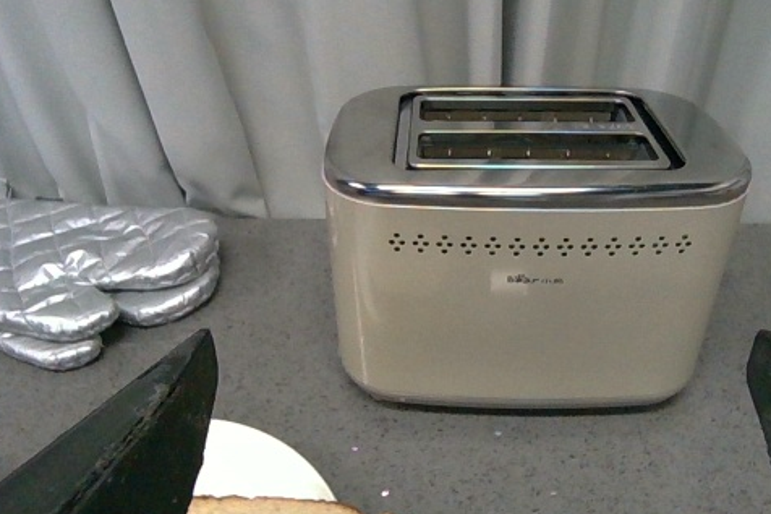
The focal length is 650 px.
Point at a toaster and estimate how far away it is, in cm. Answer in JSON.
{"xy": [530, 239], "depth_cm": 35.2}
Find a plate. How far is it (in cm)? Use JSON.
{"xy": [248, 462], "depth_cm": 39.2}
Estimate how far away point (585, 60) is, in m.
0.60
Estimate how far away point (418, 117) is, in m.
0.42
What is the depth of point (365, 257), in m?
0.37
